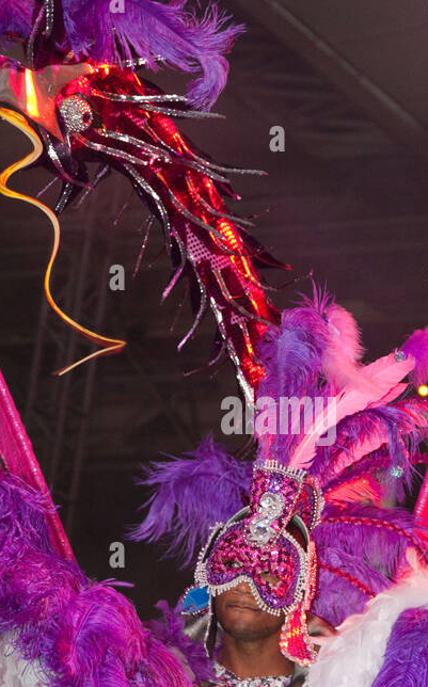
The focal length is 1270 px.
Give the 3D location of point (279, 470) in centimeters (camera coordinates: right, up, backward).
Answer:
(10, -19, -191)

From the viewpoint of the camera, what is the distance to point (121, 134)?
195 cm

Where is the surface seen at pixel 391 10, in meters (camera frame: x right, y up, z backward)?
(0.58, 1.08, -4.24)

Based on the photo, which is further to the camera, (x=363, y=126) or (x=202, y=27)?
(x=363, y=126)

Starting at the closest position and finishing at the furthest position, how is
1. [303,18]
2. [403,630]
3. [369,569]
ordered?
[403,630]
[369,569]
[303,18]

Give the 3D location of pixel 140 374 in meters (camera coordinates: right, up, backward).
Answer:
(-0.30, -0.13, -5.25)

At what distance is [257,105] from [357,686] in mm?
3199

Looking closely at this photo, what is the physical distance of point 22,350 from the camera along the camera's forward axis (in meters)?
5.54

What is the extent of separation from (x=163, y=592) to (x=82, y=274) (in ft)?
4.50

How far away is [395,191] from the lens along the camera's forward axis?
4.76 m

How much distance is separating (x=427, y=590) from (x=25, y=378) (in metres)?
3.79

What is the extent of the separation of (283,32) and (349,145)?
0.51 meters

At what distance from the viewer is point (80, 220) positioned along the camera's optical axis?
477cm

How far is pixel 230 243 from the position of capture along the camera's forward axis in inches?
78.8

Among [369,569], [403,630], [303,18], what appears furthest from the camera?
[303,18]

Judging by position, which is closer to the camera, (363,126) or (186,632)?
(186,632)

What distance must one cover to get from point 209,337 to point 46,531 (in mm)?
3407

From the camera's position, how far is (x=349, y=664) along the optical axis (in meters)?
1.69

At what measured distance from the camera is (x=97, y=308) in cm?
494

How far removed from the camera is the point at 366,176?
4.73 metres

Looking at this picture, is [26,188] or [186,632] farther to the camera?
[26,188]

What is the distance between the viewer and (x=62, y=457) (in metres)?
5.04

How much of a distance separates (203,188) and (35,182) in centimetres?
306
